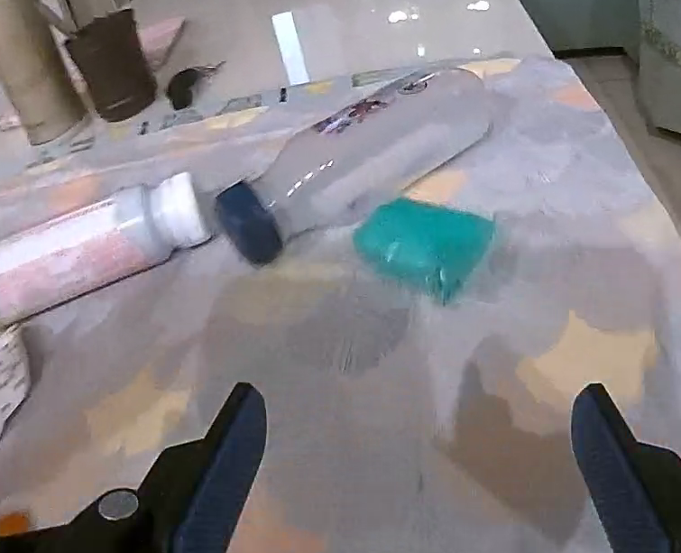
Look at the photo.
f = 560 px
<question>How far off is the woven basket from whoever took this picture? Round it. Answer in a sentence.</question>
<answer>This photo doesn't show any woven basket.</answer>
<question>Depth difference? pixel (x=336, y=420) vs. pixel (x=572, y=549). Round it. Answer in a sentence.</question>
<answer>Relative to the camera, pixel (x=336, y=420) is deeper than pixel (x=572, y=549) by 2 inches.</answer>
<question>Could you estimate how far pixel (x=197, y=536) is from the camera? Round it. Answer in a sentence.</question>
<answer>From the viewpoint of this photo, pixel (x=197, y=536) is 3 inches away.</answer>
